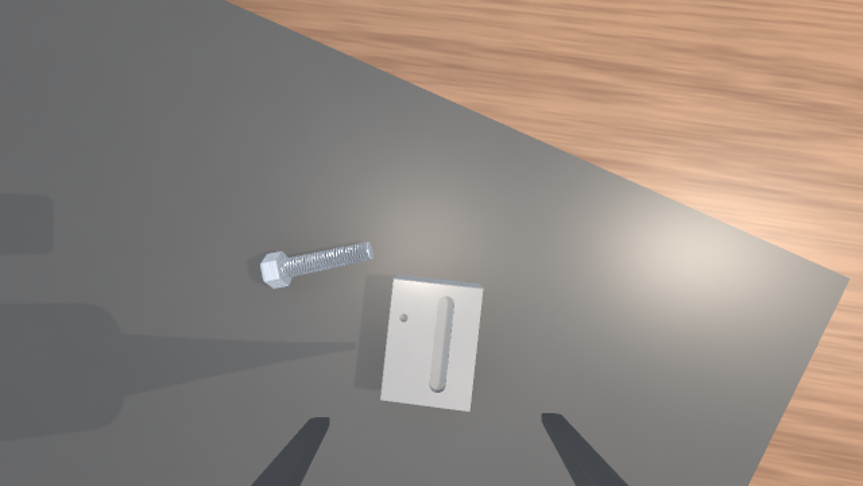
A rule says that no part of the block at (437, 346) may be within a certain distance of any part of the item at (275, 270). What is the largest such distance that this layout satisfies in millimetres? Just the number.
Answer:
17
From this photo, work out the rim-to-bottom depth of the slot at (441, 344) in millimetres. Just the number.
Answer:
4
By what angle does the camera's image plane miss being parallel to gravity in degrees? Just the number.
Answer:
87
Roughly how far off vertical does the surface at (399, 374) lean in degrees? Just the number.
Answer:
90
